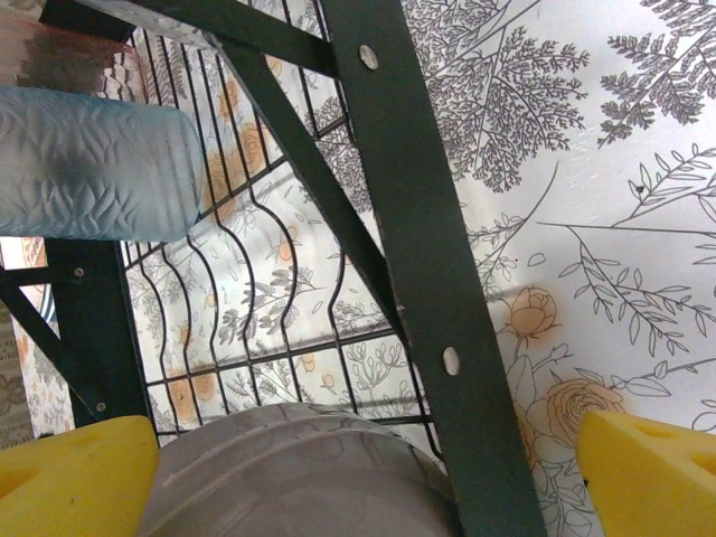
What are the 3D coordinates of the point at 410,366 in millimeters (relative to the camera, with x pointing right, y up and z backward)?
(22, -45, -201)

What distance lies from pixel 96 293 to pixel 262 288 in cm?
11.9

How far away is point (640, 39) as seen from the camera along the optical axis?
0.441ft

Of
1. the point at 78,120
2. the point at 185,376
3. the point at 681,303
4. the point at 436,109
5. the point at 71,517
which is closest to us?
the point at 71,517

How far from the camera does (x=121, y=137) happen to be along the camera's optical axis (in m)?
0.23

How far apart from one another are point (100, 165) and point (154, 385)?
225 mm

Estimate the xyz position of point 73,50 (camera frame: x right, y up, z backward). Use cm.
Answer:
(-18.9, 14.2, -28.3)

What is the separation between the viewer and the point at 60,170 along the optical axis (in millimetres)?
208

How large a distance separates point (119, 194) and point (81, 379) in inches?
5.16

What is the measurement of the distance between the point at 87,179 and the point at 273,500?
197 millimetres

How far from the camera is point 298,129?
0.12 metres

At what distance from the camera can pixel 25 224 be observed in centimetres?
20.7

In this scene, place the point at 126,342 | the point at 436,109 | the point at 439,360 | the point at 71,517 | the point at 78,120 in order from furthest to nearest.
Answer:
1. the point at 126,342
2. the point at 78,120
3. the point at 436,109
4. the point at 439,360
5. the point at 71,517

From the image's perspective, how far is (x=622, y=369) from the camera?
145 mm

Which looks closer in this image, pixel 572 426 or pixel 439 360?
pixel 439 360

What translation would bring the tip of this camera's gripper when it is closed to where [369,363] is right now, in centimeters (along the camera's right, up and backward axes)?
(0.3, -1.1, -12.3)

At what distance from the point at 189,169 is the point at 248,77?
160mm

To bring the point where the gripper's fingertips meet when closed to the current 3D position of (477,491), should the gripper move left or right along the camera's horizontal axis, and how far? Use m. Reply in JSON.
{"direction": "right", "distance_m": 0.027}

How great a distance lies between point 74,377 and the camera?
275 millimetres

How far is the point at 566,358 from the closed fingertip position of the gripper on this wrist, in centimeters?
9.6

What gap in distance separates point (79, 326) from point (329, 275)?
17.6 centimetres

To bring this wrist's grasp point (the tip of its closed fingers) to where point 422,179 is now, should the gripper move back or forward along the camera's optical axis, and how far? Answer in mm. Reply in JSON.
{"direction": "forward", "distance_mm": 34}

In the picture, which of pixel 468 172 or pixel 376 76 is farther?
pixel 468 172

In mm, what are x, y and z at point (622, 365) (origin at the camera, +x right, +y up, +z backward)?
(88, -33, -145)

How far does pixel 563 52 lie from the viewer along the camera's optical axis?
0.15 m

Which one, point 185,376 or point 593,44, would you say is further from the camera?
point 185,376

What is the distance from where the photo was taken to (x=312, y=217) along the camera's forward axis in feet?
0.77
